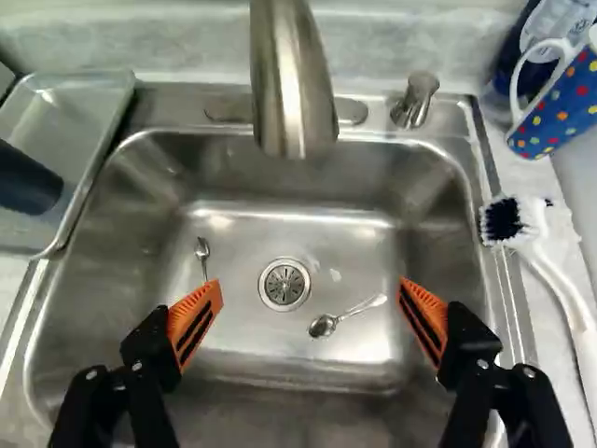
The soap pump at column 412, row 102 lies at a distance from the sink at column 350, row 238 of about 10.7 inches.
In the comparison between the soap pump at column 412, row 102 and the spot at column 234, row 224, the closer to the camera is the soap pump at column 412, row 102.
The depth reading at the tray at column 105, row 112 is 14.1 inches.
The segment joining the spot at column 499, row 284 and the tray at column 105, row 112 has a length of 24.6 inches.
